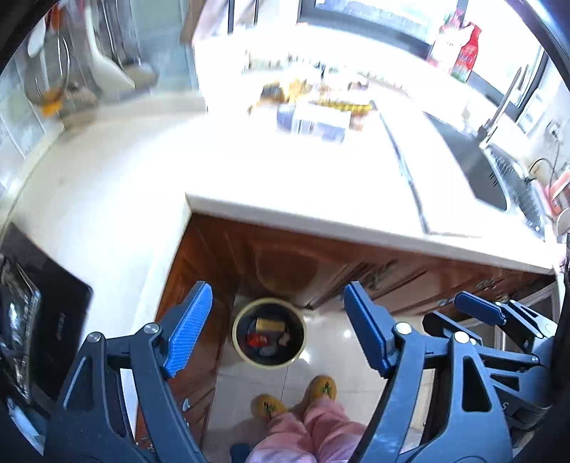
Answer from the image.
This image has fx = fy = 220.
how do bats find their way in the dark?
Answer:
Many bats use echolocation, making calls and listening for the echoes.
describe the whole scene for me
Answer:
A kitchen seen from above, with a pale L-shaped worktop over brown cabinets and a sink on the right by a window. A few items sit together at the back of the worktop, and utensils hang on the left wall. Blue and black gripper fingers frame the bottom, and someone's feet and pink trousers show on the floor below.
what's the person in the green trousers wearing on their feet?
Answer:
trousers are pink; the footwear is yellowish-brown
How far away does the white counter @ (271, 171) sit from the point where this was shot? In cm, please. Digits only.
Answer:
30.2
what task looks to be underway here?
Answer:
unclear, maybe tidying the kitchen counter; nothing's gripped yet
